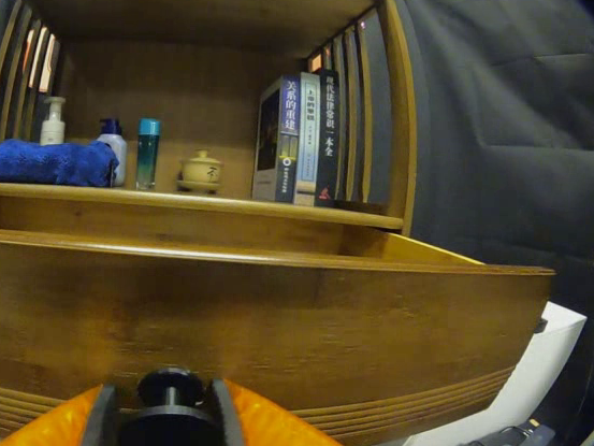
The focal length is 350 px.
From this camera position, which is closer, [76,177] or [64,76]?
[76,177]

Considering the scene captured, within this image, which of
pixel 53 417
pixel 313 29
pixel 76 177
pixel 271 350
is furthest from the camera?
pixel 313 29

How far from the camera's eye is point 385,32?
0.447 meters

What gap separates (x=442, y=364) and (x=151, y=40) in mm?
799

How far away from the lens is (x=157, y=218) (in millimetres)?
358

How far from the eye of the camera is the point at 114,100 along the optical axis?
2.056 feet

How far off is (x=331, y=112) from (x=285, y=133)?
99 millimetres

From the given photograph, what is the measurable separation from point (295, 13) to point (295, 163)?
1.055 ft

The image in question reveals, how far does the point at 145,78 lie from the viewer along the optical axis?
0.644 meters

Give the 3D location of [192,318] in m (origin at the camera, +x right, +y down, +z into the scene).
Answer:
(-0.043, 0.048, 0.142)

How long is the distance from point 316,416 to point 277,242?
0.264 meters

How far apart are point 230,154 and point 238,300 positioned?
615 millimetres

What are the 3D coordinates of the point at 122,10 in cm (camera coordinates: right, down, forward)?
(-26.2, -46.1, 47.6)

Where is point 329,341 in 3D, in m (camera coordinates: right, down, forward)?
(0.020, 0.066, 0.168)

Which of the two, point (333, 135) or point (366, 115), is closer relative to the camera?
point (366, 115)

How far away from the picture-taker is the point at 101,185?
38.9 centimetres

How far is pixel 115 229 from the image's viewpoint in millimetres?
345

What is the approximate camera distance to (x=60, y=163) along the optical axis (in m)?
0.351

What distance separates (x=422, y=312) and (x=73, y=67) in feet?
2.636

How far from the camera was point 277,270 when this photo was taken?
152 millimetres

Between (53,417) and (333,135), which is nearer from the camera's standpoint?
(53,417)

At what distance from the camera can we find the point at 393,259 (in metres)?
0.397

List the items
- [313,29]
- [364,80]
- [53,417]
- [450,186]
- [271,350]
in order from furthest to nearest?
[450,186], [313,29], [364,80], [271,350], [53,417]
